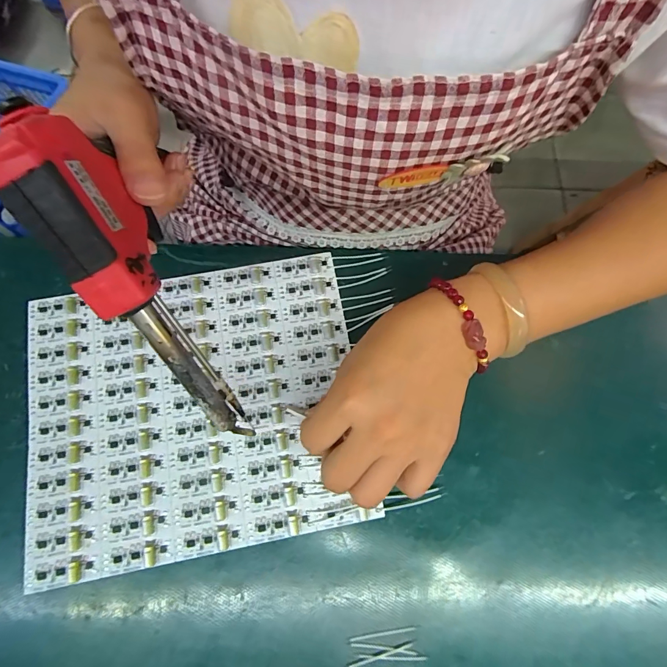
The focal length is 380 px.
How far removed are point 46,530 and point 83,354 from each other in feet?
0.381

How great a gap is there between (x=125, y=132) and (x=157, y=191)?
3.3 cm

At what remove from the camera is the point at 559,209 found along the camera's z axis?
3.643 ft

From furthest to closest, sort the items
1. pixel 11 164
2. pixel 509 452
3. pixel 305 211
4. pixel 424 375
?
1. pixel 305 211
2. pixel 509 452
3. pixel 424 375
4. pixel 11 164

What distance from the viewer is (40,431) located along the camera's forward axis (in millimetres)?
262

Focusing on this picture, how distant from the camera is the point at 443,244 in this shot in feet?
1.308

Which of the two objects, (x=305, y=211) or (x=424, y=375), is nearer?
(x=424, y=375)

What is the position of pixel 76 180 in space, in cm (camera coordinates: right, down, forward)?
(-10.9, -6.5, 16.1)

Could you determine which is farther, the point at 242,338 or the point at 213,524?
the point at 242,338

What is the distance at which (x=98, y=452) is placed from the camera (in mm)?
260

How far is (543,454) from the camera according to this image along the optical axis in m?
0.270

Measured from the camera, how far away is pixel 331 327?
0.940 feet

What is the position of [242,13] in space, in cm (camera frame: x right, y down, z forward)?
(-4.3, -15.3, 18.2)

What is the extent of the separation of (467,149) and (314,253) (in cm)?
13.5

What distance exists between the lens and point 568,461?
271mm

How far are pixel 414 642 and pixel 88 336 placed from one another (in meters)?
0.303

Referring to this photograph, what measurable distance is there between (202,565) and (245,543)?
30 mm

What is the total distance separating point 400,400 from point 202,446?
5.86 inches

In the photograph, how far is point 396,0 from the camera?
0.165 meters

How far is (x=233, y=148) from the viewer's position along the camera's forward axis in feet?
0.949

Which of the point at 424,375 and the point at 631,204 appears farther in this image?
the point at 631,204

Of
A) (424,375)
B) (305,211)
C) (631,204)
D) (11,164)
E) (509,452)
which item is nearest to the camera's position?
(11,164)

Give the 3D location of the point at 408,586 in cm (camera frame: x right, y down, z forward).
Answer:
(4.9, 16.5, 24.7)
